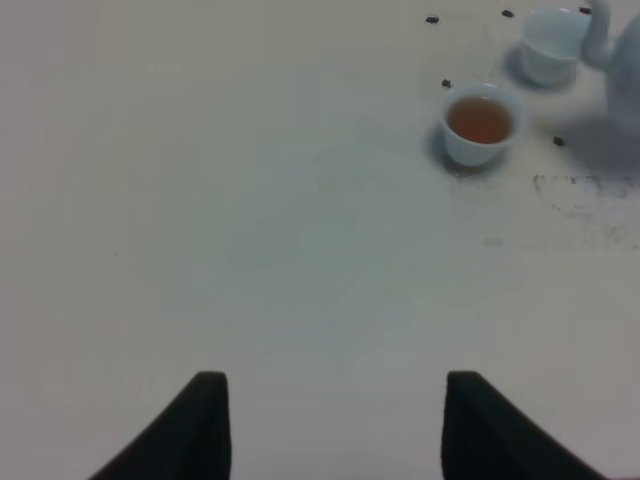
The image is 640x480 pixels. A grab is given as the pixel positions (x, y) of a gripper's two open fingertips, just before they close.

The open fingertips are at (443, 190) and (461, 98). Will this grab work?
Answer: Yes

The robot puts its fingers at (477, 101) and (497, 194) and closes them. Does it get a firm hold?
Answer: Yes

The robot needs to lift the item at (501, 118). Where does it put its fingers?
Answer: [[417, 128], [529, 160]]

